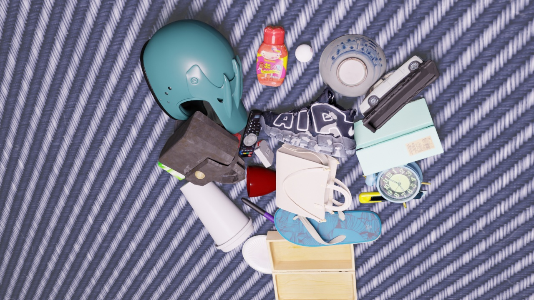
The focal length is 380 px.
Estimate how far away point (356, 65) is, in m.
0.836
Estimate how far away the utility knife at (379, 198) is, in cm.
100.9
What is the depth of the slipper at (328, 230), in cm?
104.6
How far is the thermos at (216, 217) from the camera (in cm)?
110.1
